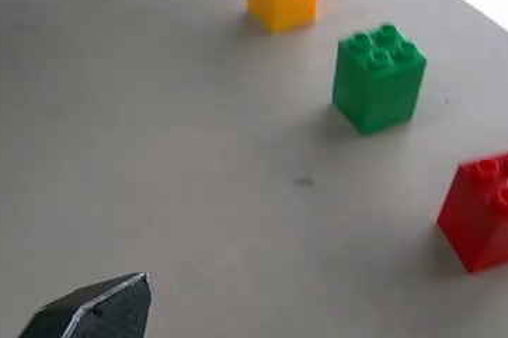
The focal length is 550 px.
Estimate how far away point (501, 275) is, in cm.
22.5
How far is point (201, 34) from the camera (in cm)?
31.4
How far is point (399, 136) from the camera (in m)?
0.271
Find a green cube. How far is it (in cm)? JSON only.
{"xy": [381, 66], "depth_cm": 24.2}
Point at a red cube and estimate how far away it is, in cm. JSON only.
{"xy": [503, 205], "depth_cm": 20.0}
